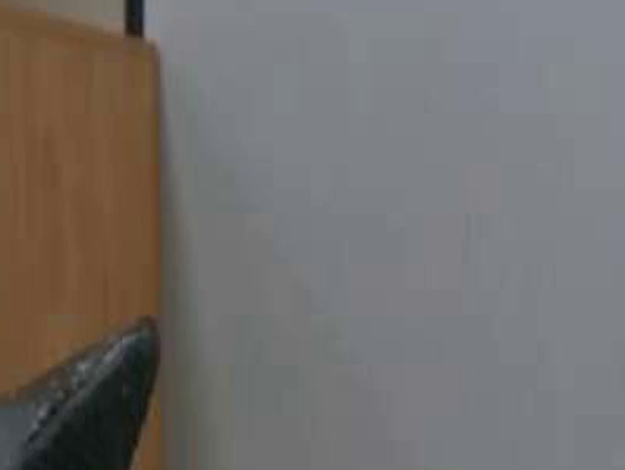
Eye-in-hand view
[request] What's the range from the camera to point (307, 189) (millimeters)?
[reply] 813
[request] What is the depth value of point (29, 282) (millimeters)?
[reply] 642
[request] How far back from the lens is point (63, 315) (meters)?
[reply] 0.690
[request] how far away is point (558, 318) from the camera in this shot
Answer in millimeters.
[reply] 748
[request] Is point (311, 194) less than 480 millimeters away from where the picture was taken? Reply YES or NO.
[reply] NO.
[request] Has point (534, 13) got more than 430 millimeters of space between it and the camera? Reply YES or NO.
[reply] YES.
